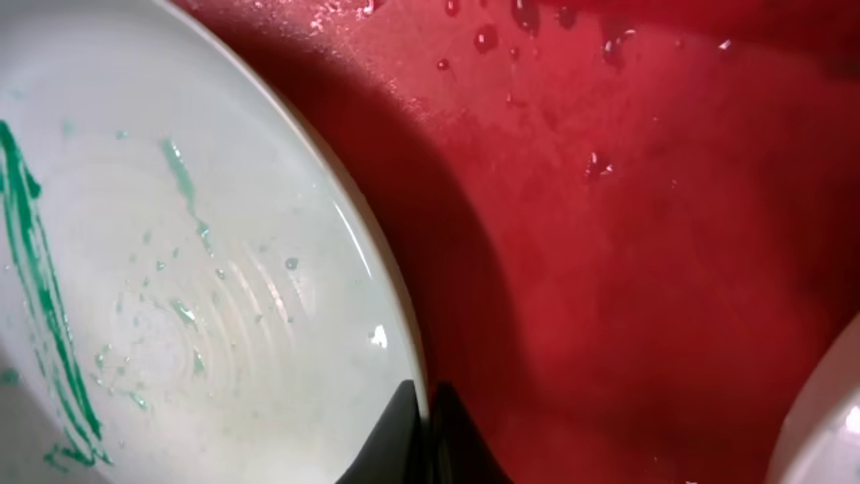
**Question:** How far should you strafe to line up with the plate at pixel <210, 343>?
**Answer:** left 5.6 centimeters

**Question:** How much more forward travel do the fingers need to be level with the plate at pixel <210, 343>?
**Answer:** 1.9 centimeters

